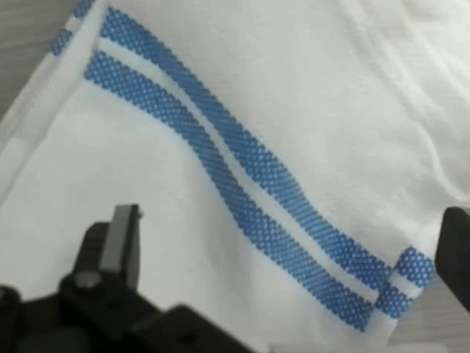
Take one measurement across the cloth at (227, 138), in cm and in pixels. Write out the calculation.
Real size: about 14.8 cm
Edges: (62, 31), (433, 272)
Apparent size = sqrt((433 - 62)^2 + (272 - 31)^2) = 442 px
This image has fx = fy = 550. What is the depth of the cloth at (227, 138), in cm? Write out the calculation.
Depth = focal length * real size / apparent size = 550 * 14.8 / 442 = 18.4 cm
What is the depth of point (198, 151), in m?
0.185
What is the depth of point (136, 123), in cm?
18.5
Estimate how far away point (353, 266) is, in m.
0.189
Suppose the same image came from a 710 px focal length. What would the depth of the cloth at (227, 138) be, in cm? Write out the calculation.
Depth = focal length * real size / apparent size = 710 * 14.8 / 442 = 23.8 cm
